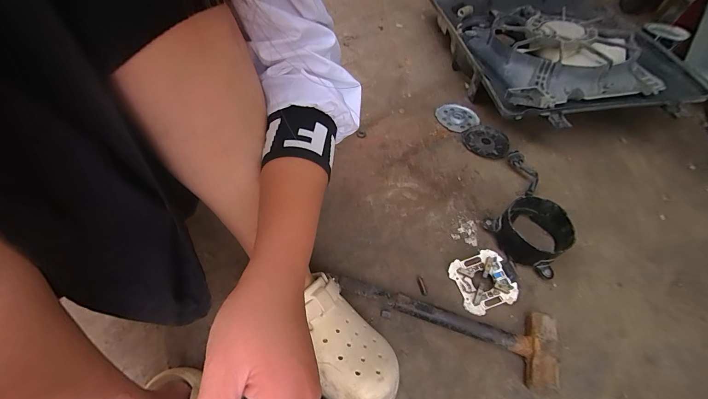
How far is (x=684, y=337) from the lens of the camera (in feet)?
1.576

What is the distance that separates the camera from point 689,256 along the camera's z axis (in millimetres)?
546

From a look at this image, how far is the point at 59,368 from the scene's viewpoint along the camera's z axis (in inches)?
8.67

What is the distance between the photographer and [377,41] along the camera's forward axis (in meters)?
1.051

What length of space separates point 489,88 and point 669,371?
59.6 cm

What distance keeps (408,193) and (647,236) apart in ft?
1.444

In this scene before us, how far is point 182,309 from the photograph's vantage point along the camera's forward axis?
0.338m

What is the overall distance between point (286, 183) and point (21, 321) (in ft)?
0.613

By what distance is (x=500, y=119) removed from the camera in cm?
75.4

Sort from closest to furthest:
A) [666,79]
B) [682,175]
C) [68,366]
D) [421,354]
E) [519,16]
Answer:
[68,366]
[421,354]
[682,175]
[666,79]
[519,16]

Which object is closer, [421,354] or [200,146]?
[200,146]

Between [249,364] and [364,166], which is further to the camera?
[364,166]

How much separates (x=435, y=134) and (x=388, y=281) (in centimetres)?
40.1

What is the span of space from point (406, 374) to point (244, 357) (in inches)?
13.21

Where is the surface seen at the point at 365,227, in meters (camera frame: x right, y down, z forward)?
(0.022, 0.052, 0.579)

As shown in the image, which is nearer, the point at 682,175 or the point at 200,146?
the point at 200,146

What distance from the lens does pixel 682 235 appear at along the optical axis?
58.5 centimetres

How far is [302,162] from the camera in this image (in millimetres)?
253

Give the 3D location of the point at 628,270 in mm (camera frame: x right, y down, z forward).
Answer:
(471, 121, 540)

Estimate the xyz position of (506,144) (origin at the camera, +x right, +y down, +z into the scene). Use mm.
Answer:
(357, -128, 736)

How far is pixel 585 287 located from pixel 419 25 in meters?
0.996

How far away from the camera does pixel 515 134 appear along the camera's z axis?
0.745m

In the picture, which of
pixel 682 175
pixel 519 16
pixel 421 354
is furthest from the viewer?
pixel 519 16
